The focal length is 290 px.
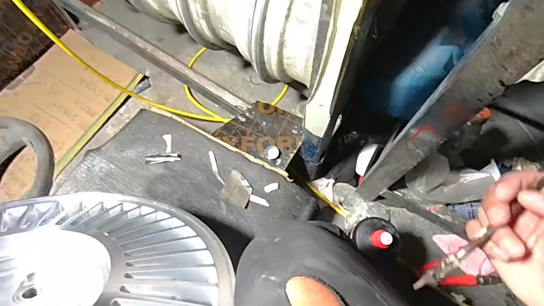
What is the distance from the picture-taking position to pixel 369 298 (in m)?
0.232

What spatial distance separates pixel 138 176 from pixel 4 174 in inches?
20.48

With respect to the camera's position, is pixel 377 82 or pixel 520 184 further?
pixel 377 82

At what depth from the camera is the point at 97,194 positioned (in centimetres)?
46.3

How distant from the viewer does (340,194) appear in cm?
77.8

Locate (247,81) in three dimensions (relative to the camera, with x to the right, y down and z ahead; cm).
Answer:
(-8.2, -23.4, 94.9)

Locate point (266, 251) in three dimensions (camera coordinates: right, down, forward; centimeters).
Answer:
(-0.5, 8.3, 24.4)

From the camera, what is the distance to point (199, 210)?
0.580 metres

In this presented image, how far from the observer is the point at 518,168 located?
60.6 cm

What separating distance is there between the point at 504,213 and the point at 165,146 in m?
0.589

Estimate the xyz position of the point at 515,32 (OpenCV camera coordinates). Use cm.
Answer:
(20.4, -10.2, 24.4)

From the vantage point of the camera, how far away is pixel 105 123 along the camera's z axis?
2.966ft

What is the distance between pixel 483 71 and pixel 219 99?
1.850ft

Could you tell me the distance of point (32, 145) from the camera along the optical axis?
0.861m

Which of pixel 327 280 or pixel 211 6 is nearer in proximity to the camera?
pixel 327 280

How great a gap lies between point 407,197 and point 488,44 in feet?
1.517

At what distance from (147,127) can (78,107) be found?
0.431 m

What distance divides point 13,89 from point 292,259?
1.167m

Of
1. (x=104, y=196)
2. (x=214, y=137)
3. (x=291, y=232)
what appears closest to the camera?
(x=291, y=232)

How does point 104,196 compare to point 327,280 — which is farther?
point 104,196

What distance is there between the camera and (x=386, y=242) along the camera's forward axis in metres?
0.468

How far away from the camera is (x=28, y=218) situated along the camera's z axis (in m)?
0.396

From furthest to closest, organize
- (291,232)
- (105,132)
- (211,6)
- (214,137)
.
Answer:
(105,132) > (214,137) > (211,6) > (291,232)
